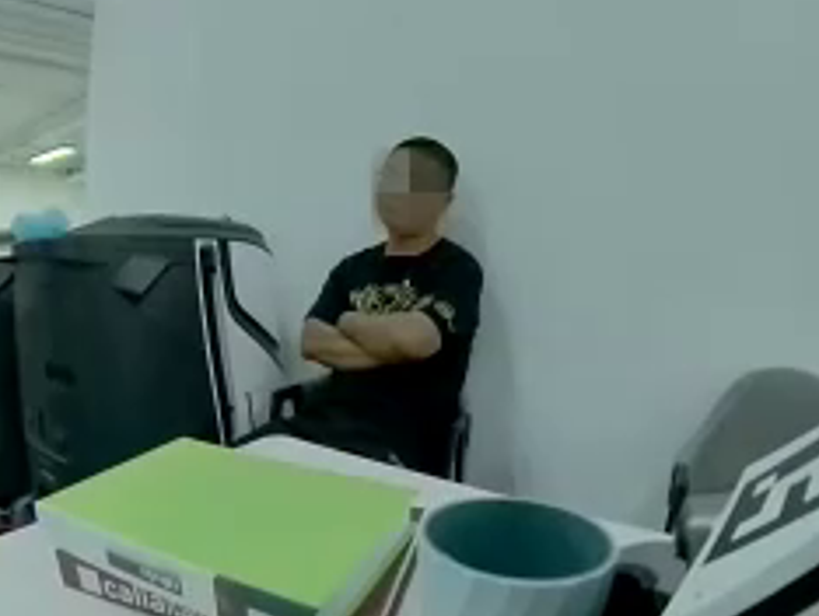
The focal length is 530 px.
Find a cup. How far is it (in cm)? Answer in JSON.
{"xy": [509, 561], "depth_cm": 23.7}
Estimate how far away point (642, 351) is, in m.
1.174
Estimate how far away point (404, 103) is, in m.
1.388
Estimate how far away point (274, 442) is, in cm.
67.0
